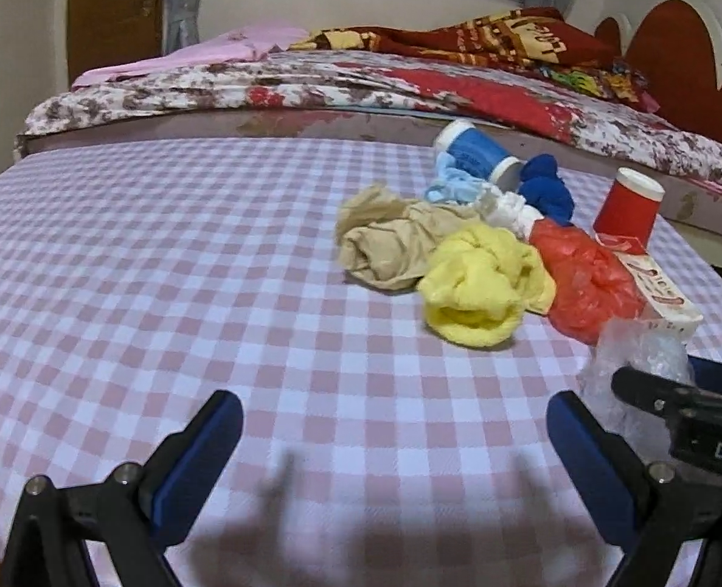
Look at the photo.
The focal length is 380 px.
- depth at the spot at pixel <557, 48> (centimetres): 101
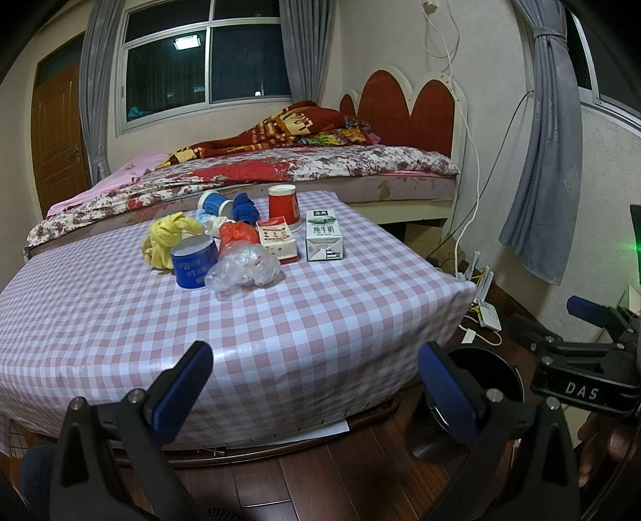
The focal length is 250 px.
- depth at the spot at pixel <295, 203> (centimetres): 45
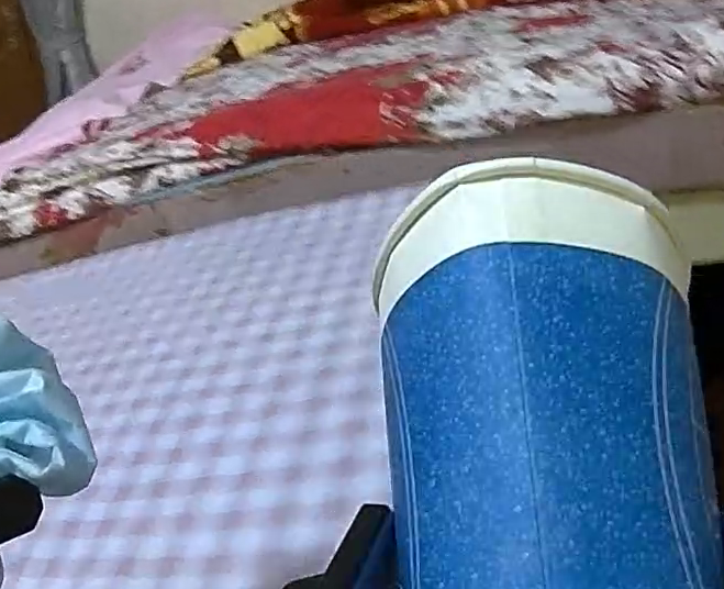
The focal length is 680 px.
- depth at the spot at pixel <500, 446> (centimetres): 9
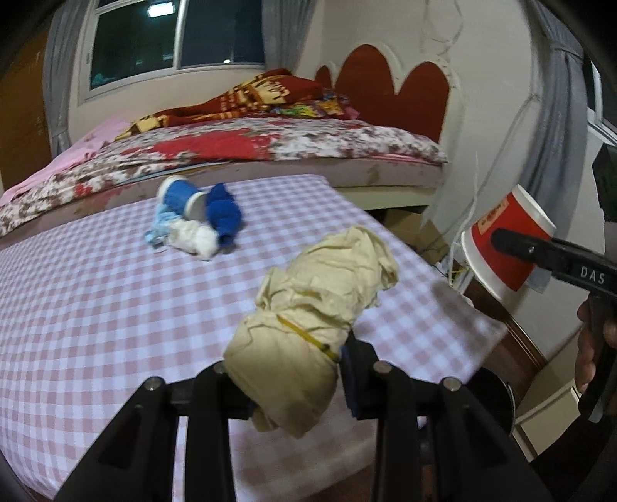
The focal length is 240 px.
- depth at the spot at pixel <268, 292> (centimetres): 10
